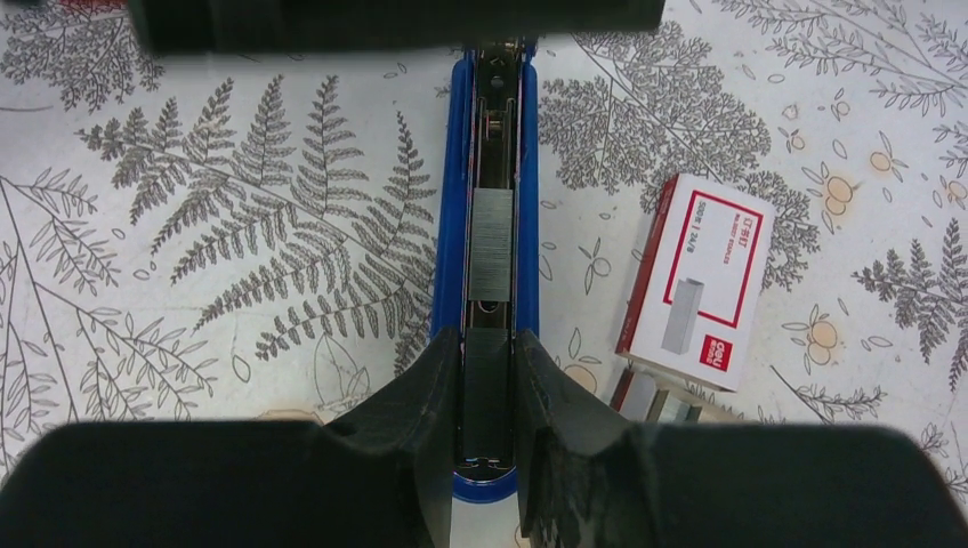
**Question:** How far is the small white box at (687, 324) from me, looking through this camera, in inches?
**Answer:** Roughly 6.4 in.

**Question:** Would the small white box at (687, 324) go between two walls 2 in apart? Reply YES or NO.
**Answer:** YES.

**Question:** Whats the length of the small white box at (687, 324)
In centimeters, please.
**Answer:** Roughly 6.9 cm.

